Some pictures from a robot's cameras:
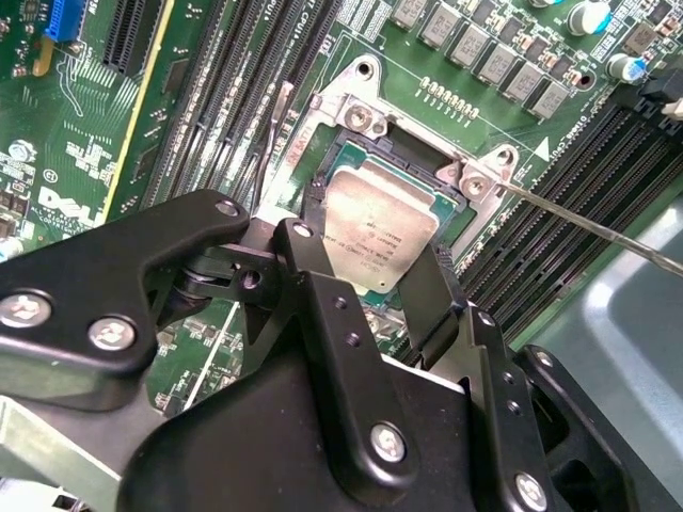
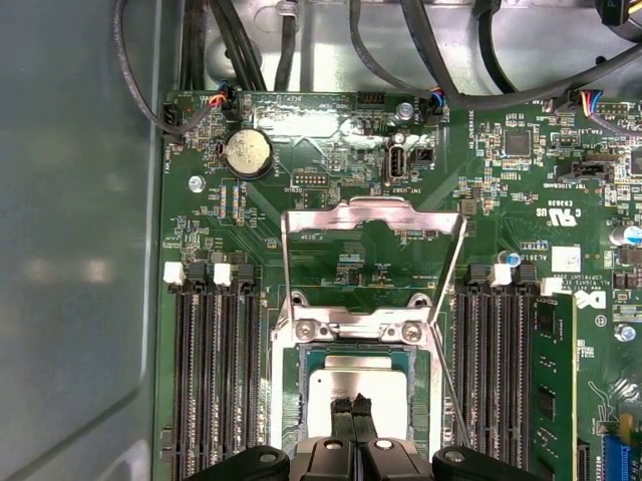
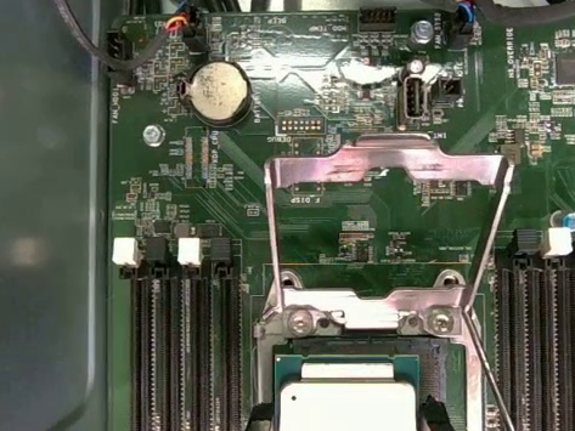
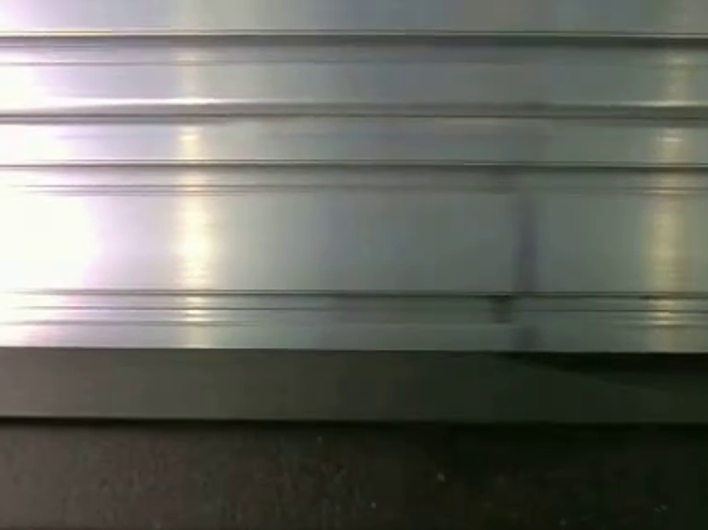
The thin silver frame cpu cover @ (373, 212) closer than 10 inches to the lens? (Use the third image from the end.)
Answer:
Yes
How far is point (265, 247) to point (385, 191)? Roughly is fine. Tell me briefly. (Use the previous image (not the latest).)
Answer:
Somewhere around 2 inches.
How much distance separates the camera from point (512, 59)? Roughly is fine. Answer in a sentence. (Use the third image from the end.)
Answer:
That's 8 inches.
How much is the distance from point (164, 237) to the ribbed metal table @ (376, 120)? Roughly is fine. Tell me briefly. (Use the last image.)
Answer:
3 inches or so.
